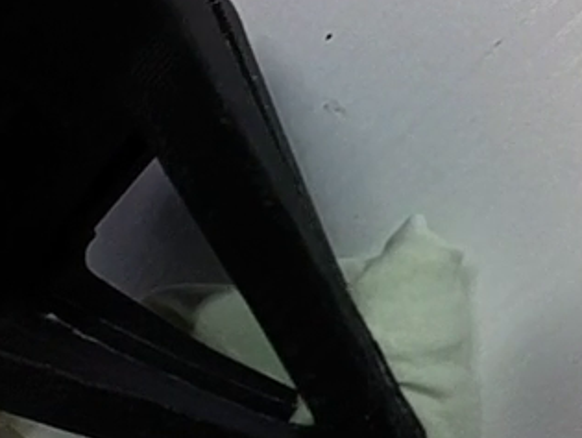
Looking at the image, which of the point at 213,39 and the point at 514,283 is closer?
the point at 213,39

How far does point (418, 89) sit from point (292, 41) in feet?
0.10

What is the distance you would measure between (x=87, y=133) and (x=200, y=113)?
0.045 feet

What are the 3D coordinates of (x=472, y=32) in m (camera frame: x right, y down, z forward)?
(0.030, -0.032, 0.101)

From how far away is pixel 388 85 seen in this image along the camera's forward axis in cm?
10.9

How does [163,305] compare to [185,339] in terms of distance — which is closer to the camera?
[185,339]

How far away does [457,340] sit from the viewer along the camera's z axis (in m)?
0.09

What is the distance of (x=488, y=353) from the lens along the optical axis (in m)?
0.10

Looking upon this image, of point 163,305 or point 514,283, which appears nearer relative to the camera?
point 514,283

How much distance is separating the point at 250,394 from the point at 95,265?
7.5 centimetres

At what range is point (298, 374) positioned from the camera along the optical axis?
0.245ft

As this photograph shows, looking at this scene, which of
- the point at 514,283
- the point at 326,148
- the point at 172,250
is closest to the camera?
the point at 514,283

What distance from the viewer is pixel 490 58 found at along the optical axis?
0.10 metres

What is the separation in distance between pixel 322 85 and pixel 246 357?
0.05 meters

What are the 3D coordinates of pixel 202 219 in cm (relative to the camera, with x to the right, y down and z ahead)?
(-1.0, 0.0, 6.8)

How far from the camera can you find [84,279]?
10.2cm

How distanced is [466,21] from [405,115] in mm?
20

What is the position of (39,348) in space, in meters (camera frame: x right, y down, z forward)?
(-0.032, 0.016, 0.075)

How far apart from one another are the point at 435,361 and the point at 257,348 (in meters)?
0.04

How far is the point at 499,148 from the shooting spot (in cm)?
9.7

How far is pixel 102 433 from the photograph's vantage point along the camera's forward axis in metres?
0.08

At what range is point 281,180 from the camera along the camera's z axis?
6.9cm

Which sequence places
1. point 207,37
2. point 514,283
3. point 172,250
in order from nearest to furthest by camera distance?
point 207,37
point 514,283
point 172,250
